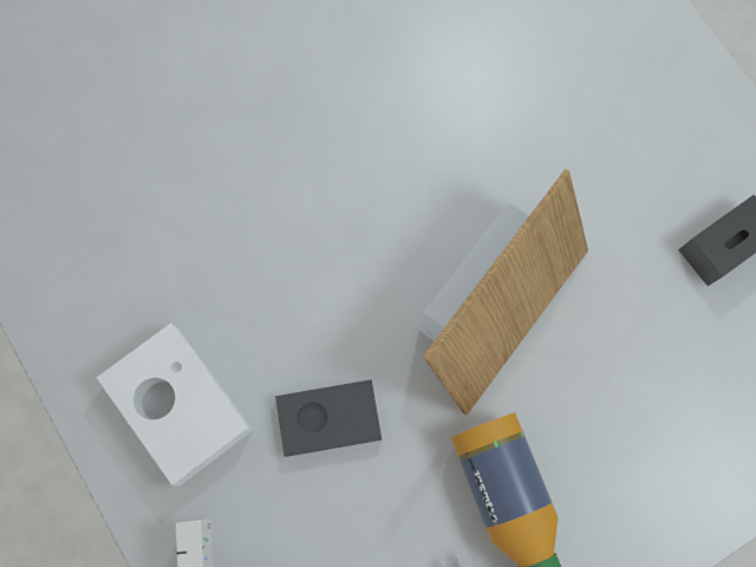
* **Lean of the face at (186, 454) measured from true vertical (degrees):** 90
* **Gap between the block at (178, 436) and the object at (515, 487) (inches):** 6.1
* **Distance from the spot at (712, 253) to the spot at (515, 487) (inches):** 9.6
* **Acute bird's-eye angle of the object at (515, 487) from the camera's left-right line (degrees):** 69
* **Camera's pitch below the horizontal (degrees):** 77
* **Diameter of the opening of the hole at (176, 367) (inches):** 0.3
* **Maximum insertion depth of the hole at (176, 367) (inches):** 0.2
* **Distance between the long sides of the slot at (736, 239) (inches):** 0.3
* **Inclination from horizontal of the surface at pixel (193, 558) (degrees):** 0
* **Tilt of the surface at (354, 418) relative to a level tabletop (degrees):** 0
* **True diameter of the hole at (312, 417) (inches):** 0.9
